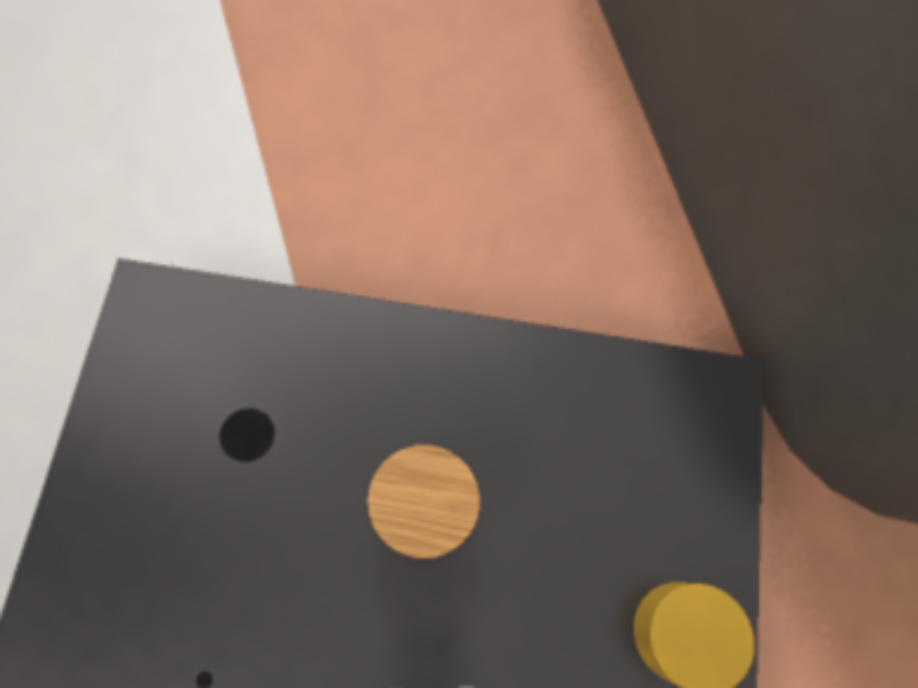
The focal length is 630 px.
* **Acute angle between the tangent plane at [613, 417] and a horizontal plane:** 0°
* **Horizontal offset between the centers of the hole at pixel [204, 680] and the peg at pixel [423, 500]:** 2.9in
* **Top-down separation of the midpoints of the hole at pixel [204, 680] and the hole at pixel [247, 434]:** 2.6in
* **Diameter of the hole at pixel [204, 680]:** 0.2in
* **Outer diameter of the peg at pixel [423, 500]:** 1.1in
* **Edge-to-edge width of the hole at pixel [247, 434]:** 0.6in
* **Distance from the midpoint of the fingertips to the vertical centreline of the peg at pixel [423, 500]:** 1.7in
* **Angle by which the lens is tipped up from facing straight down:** 20°
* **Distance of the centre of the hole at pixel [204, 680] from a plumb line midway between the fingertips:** 2.3in
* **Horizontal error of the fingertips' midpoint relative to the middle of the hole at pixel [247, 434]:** 3.3in
